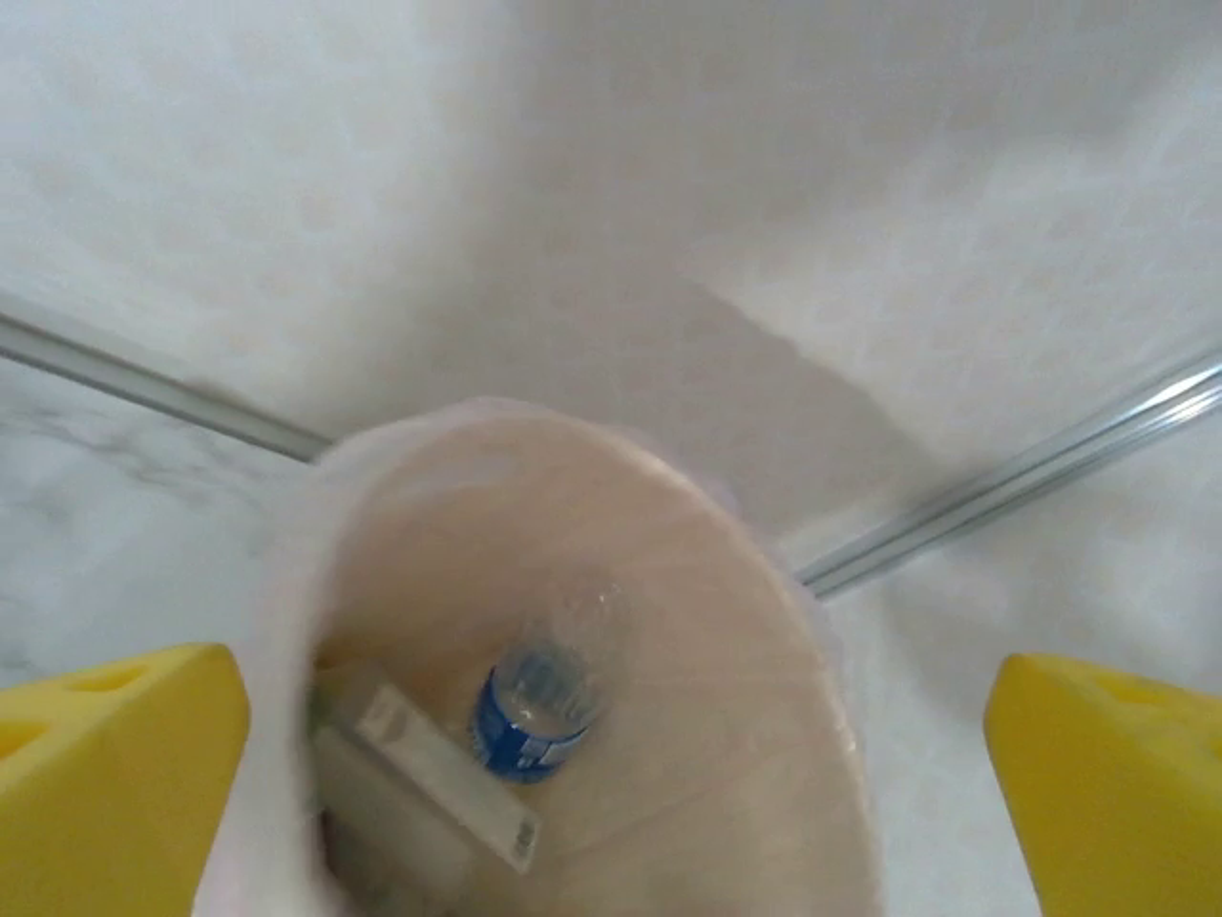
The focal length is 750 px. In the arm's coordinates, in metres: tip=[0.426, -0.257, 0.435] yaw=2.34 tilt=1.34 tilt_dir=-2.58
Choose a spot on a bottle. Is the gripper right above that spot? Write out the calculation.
Bottle: at (531, 703)
Spot straight below the gripper: (239, 873)
Error right in the image: about 0.167 m
Error up in the image: about 0.138 m
Image right, in the arm's axes = (cos(yaw), sin(yaw)) = (cos(2.34), sin(2.34)) = (-0.696, 0.718)
Image up, in the arm's axes = (-sin(yaw), cos(yaw)) = (-0.718, -0.696)
Move = error right * image right + error up * image up = 0.167 * (-0.696, 0.718) + 0.138 * (-0.718, -0.696) = (-0.215, 0.024) m
New position = tip + move = (0.426, -0.257) + (-0.215, 0.024) = (0.211, -0.233) m
Distance to move = sqrt((-0.215)^2 + 0.024^2) = 0.216 m
Lined up (within 0.02 m)? 0.216 >= 0.02, so no
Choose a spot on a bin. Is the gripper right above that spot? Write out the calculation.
Bin: at (764, 765)
Spot straight below the gripper: (239, 873)
Error right in the image: about 0.240 m
Error up in the image: about 0.096 m
Image right, in the arm's axes = (cos(yaw), sin(yaw)) = (cos(2.34), sin(2.34)) = (-0.696, 0.718)
Image up, in the arm's axes = (-sin(yaw), cos(yaw)) = (-0.718, -0.696)
Move = error right * image right + error up * image up = 0.240 * (-0.696, 0.718) + 0.096 * (-0.718, -0.696) = (-0.236, 0.106) m
New position = tip + move = (0.426, -0.257) + (-0.236, 0.106) = (0.190, -0.151) m
Distance to move = sqrt((-0.236)^2 + 0.106^2) = 0.259 m
Lined up (within 0.02 m)? 0.259 >= 0.02, so no
